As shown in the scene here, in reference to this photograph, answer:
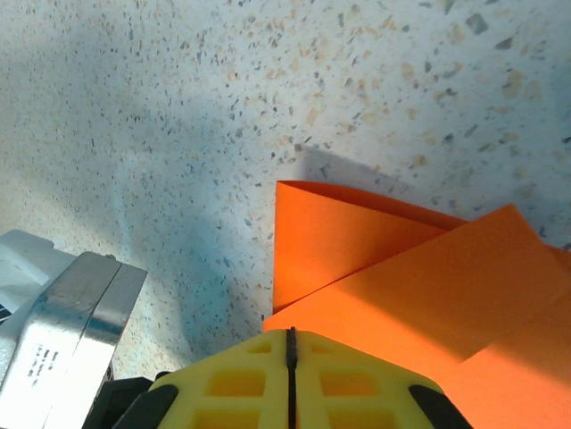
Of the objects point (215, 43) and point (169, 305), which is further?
point (169, 305)

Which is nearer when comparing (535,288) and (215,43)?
(535,288)

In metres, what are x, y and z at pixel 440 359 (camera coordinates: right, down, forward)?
(0.041, 0.037, 0.092)

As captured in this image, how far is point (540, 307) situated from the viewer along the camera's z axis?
0.076m

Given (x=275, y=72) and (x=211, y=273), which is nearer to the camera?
(x=275, y=72)

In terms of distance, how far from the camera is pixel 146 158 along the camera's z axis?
0.183 metres

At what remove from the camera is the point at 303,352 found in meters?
0.075

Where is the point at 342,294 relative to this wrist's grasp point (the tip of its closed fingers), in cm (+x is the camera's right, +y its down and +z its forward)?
(1.6, -1.1, 1.5)

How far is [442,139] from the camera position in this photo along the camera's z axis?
87mm

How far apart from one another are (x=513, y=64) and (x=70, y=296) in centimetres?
12.1

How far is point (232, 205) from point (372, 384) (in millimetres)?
97

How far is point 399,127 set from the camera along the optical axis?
93mm

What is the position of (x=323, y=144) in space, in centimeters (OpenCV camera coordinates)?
(1.1, -2.3, 11.0)

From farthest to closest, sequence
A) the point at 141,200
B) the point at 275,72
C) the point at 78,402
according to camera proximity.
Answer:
1. the point at 141,200
2. the point at 275,72
3. the point at 78,402

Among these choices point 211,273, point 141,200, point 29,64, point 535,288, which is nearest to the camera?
point 535,288

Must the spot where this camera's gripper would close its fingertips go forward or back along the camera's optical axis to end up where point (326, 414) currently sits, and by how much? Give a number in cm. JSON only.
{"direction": "back", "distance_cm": 3.8}

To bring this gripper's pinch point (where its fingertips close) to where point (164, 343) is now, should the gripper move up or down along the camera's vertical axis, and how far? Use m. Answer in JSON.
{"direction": "down", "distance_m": 0.046}

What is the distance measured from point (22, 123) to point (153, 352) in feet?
0.801

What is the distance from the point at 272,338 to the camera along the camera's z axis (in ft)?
0.269

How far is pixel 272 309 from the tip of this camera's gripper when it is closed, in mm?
43

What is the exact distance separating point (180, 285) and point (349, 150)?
0.129 meters

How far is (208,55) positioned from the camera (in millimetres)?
135

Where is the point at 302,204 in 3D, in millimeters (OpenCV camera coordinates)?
(5, -5, 114)

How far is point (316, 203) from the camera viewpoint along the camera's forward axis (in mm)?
111

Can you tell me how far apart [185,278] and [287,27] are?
13.2cm

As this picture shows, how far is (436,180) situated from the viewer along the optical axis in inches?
3.54

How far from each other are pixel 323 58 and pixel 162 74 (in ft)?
0.287
